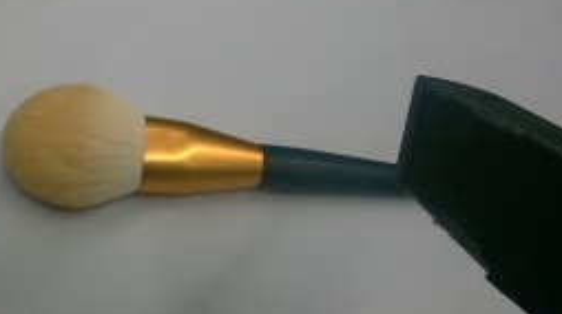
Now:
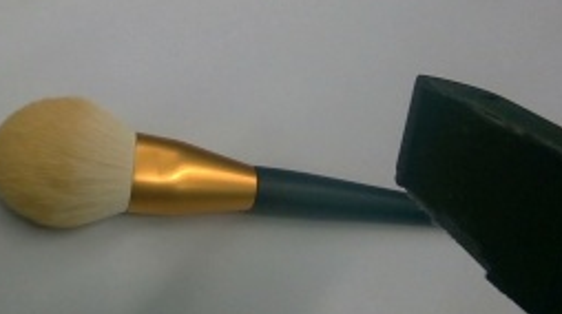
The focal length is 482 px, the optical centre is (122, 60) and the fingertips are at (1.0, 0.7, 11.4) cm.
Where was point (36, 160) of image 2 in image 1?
[50, 139]
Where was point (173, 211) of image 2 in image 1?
[183, 189]
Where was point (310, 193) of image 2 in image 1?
[317, 169]
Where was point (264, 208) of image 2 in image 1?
[272, 185]
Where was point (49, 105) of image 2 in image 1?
[60, 90]
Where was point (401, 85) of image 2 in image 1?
[399, 75]
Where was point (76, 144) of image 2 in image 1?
[88, 123]
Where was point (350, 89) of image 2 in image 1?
[349, 79]
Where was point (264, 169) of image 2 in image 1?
[270, 147]
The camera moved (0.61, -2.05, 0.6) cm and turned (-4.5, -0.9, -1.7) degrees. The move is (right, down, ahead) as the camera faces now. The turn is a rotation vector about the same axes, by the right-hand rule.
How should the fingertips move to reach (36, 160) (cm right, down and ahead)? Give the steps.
Match in image 1: (50, 139)
Lens distortion: small
With the camera's turn undone = (50, 139) rotated by (4.5, 0.9, 1.7) degrees = (57, 98)
Shift in y = 98 - 160 = -62 px
Pixels from centre = 98 - 60 = 38 px
Depth = (focal length * move down - pixels from centre * move ahead) / shift = (482 * (-2.05) - 38 * 0.6) / (-62) = (-988.1 - 22.8) / (-62) = -1010.9 / (-62) = 16.3 cm
Right of the camera = (x - centre x) * depth / focal length = (36 - 122) * 16.3 / 482 = -2.9 cm
Down from the camera = (y - centre y) * depth / focal length = (160 - 60) * 16.3 / 482 = 3.4 cm
From the fingertips = (right, down, depth) - fingertips = (-2.9, 3.4, 16.3) - (1.0, 0.7, 11.4) = (-3.9, 2.7, 4.9) cm
Between the fingers? no
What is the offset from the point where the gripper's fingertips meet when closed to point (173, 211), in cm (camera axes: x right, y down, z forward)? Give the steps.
Match in image 1: (183, 189)
Lens distortion: small
With the camera's turn undone = (183, 189) rotated by (4.5, 0.9, 1.7) degrees = (186, 151)
Shift in y = 151 - 211 = -60 px
Pixels from centre = 151 - 60 = 91 px
Depth = (focal length * move down - pixels from centre * move ahead) / shift = (482 * (-2.05) - 91 * 0.6) / (-60) = (-988.1 - 54.6) / (-60) = -1042.7 / (-60) = 17.4 cm
Right of the camera = (x - centre x) * depth / focal length = (173 - 122) * 17.4 / 482 = 1.8 cm
Down from the camera = (y - centre y) * depth / focal length = (211 - 60) * 17.4 / 482 = 5.5 cm
From the fingertips = (right, down, depth) - fingertips = (1.8, 5.5, 17.4) - (1.0, 0.7, 11.4) = (0.8, 4.8, 6.0) cm
Between the fingers? no
